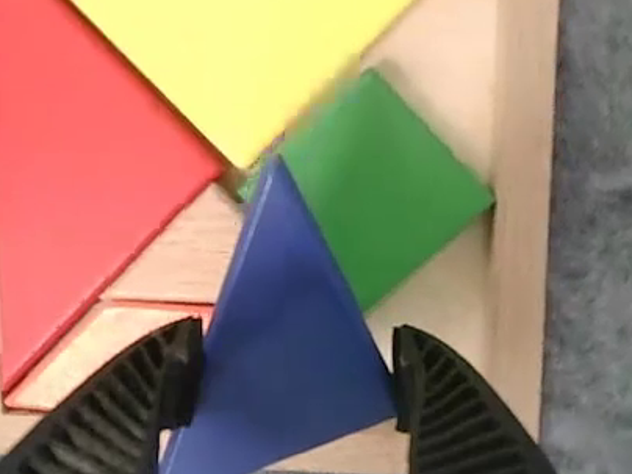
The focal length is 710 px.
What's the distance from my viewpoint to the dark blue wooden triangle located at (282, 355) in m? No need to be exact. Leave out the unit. 0.11
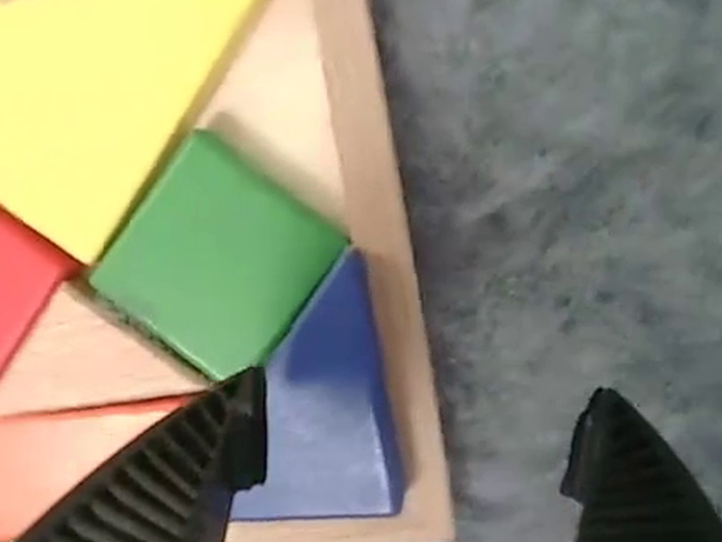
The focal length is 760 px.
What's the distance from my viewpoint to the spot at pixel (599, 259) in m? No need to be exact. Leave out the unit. 0.14
